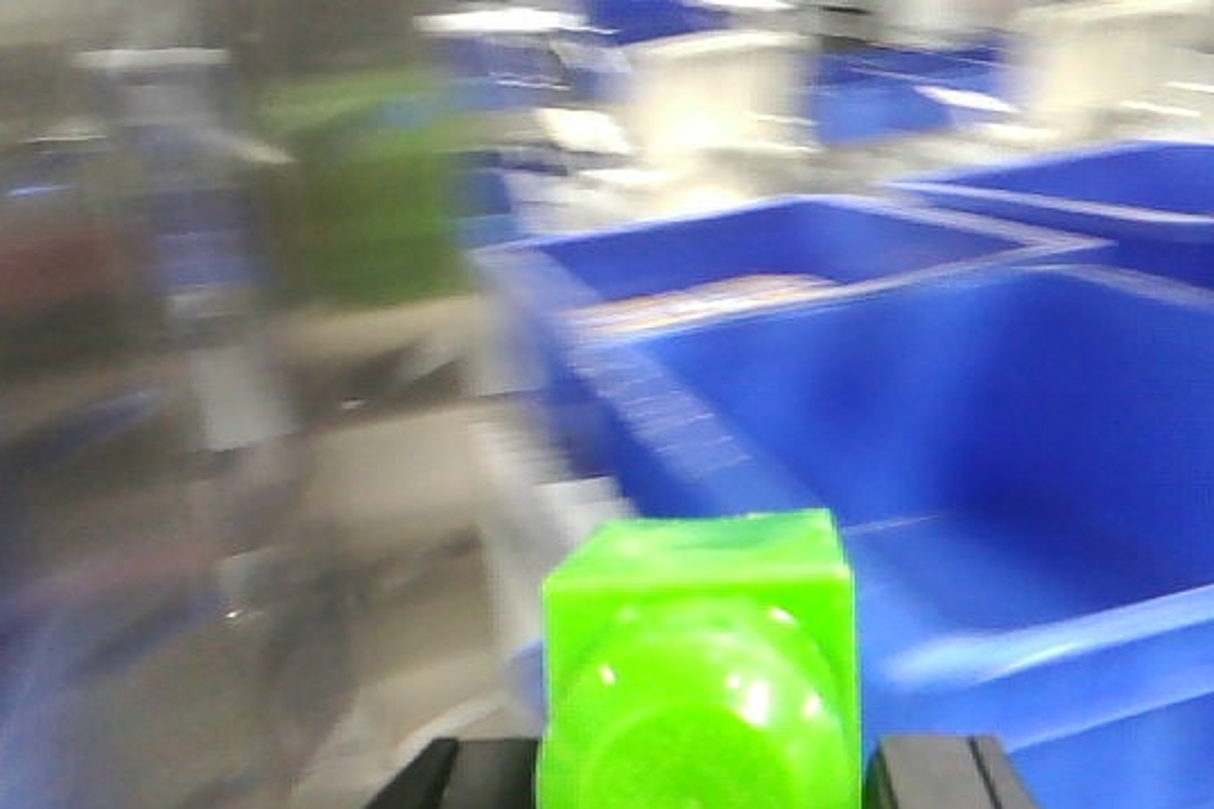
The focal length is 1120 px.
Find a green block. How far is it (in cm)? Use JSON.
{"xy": [699, 773], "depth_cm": 9.0}
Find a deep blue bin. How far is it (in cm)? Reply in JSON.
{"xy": [860, 247], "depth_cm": 98.1}
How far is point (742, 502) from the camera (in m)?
0.400
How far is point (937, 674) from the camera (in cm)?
28.5
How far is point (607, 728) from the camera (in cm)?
8.9
